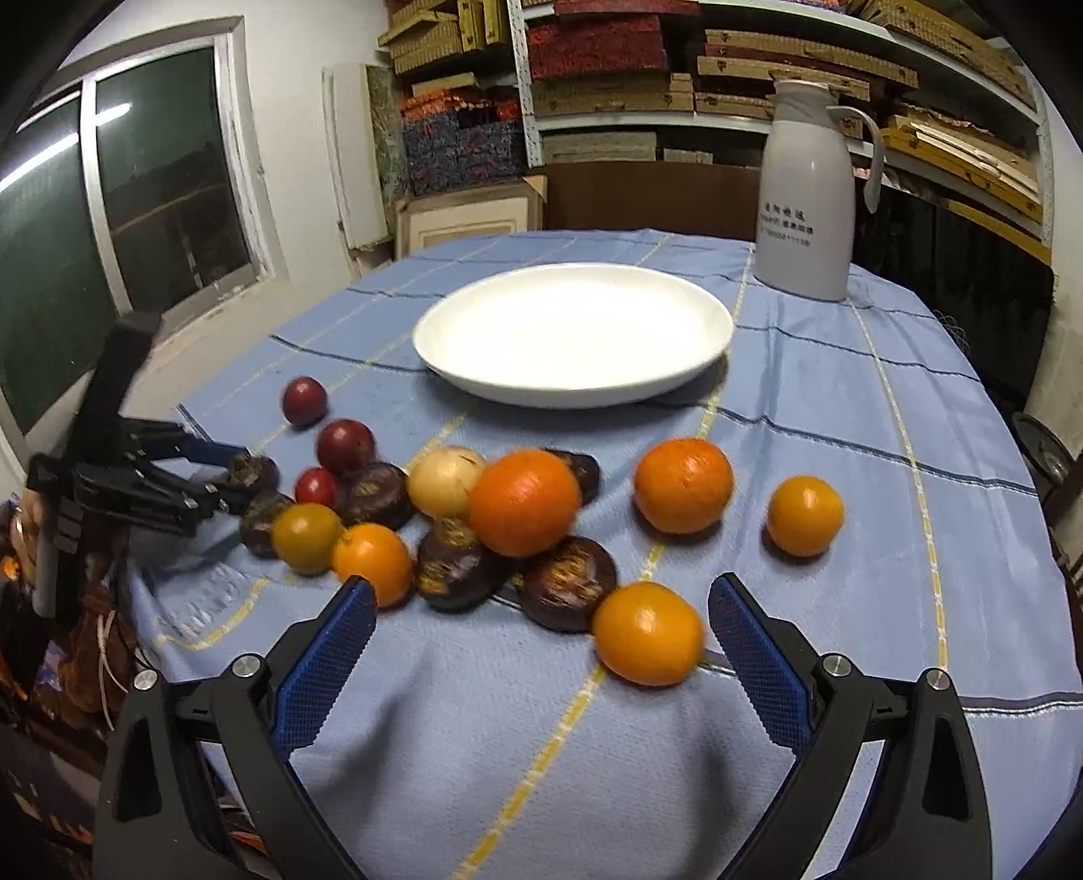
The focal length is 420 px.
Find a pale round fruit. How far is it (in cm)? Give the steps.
Position in the image: (441, 480)
Edge pixels: (428, 515), (457, 446)
Apparent span = √((457 - 428)² + (515 - 446)²) = 75 px
Actual span ≈ 3.7 cm
Depth = focal length · actual span / apparent span = 420 · 3.7 / 75 = 20.7 cm
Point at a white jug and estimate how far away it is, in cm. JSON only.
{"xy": [806, 179], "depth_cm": 33.5}
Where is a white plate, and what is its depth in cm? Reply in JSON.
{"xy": [573, 334], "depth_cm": 34.8}
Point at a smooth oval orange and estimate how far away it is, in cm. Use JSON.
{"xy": [806, 512], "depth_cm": 15.3}
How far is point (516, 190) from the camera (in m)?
1.20
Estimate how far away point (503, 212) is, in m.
1.25
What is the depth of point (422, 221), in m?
1.38
